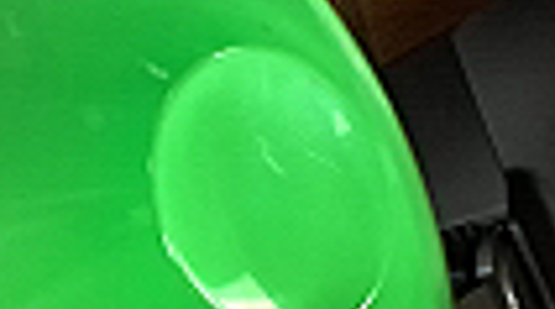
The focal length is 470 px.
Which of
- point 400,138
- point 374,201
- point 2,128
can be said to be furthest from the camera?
point 2,128

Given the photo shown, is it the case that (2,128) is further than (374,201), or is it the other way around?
(2,128)

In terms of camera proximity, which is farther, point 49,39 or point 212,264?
point 212,264

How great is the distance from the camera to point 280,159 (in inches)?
6.49

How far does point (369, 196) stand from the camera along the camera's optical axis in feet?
0.505

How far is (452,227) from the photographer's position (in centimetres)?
55.1

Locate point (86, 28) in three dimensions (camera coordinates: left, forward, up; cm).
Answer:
(6.3, 16.7, 4.2)

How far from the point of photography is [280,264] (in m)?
0.176

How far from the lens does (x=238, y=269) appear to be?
0.188m

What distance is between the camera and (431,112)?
1.882ft

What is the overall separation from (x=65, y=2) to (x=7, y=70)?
0.119 ft

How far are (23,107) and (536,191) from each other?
1.508 ft

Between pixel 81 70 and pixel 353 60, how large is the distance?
0.384 feet

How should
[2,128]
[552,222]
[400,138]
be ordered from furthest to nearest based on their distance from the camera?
[552,222], [2,128], [400,138]

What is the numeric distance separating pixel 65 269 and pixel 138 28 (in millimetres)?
99

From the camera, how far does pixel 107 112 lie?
0.191m

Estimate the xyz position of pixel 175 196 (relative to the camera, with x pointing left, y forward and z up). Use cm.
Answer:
(4.1, 19.8, -1.7)

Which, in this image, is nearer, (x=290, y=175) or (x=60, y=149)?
(x=290, y=175)

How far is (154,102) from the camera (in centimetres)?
18.8

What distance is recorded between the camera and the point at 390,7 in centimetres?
86.0

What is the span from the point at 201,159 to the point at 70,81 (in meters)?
0.054

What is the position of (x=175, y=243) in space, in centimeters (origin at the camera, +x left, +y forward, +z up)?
(4.2, 20.4, -3.7)

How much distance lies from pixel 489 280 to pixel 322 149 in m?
0.330
